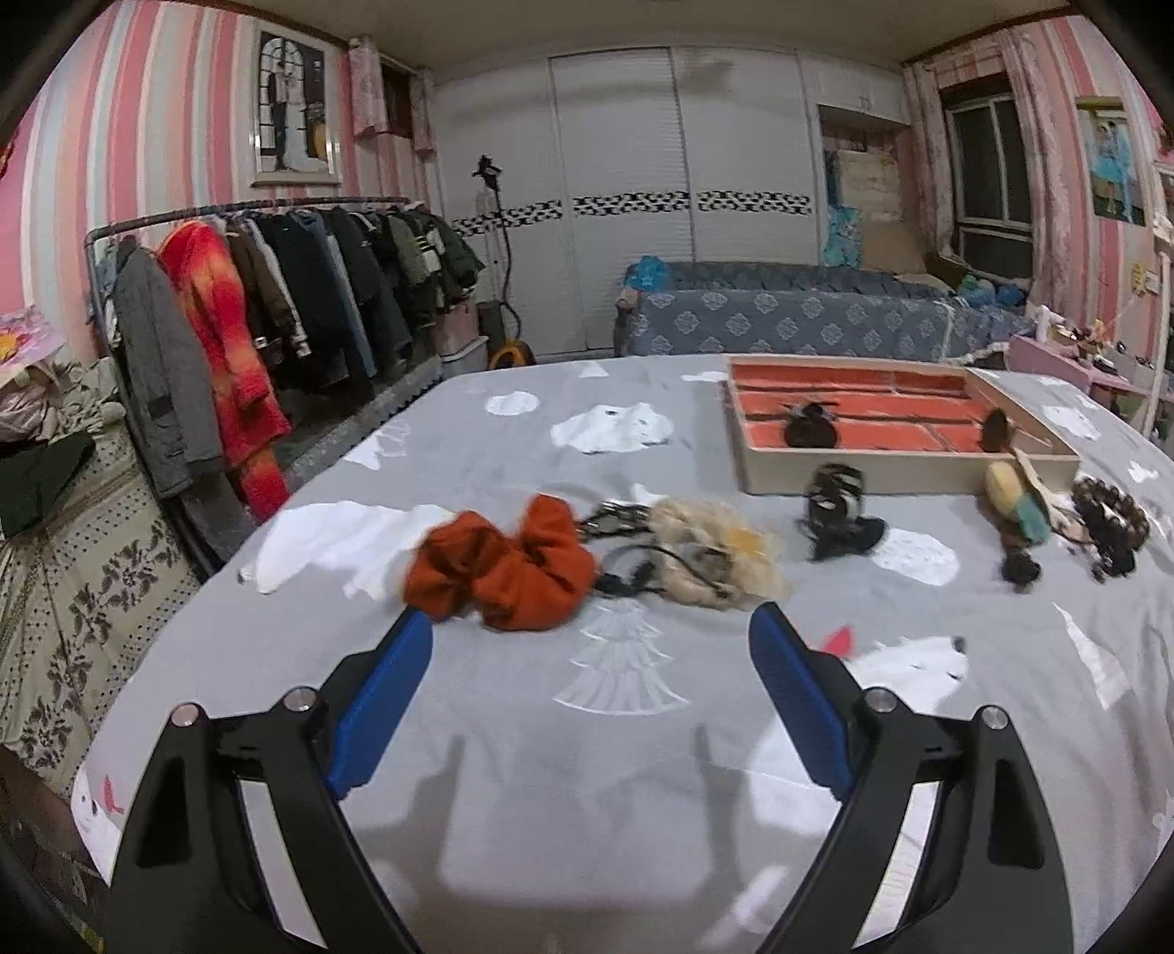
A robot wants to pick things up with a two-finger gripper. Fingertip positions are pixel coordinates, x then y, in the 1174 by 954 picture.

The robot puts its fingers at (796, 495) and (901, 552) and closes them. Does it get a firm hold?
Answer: Yes

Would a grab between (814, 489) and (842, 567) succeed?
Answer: Yes

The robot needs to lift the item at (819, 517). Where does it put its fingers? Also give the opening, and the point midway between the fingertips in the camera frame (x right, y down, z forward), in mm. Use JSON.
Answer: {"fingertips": [[787, 509], [900, 538]], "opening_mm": 74, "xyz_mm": [151, 25, 236]}

